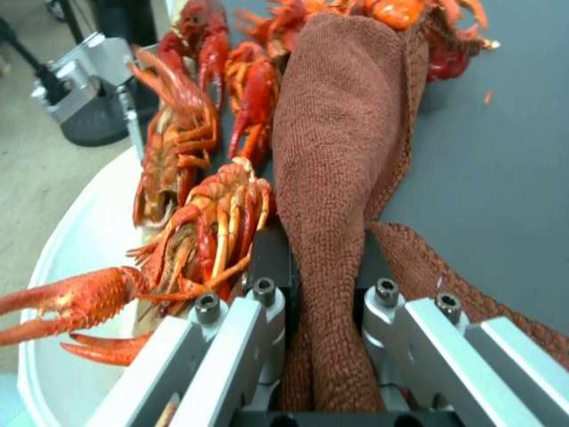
camera range to the point at x=161, y=283: 0.12 m
less depth (the point at x=399, y=270 vs the point at x=29, y=172): the point at x=399, y=270
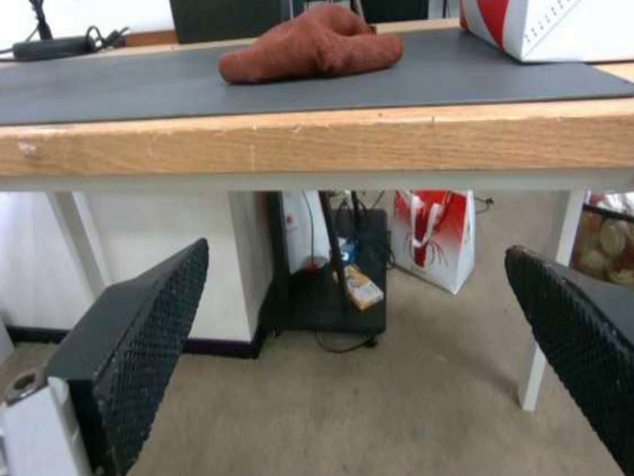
camera range to the point at x=368, y=333: 1.14 m
less depth (the point at x=406, y=92 vs the point at x=370, y=411): the point at x=406, y=92
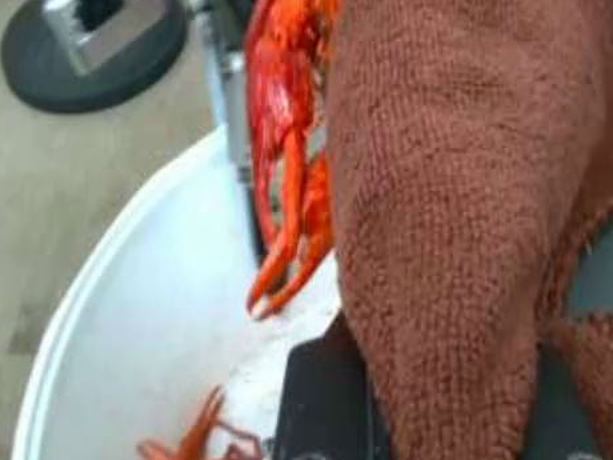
camera range to the point at x=433, y=44: 0.13 m
less depth (the point at x=139, y=296 vs the point at x=33, y=304): the point at x=139, y=296
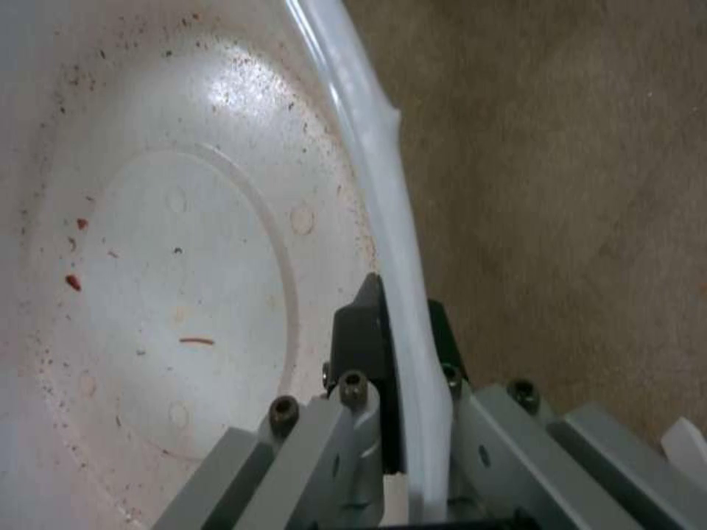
camera range to the point at x=125, y=67: 0.17 m
less depth (the point at x=616, y=313 vs the point at x=236, y=138): the point at x=236, y=138
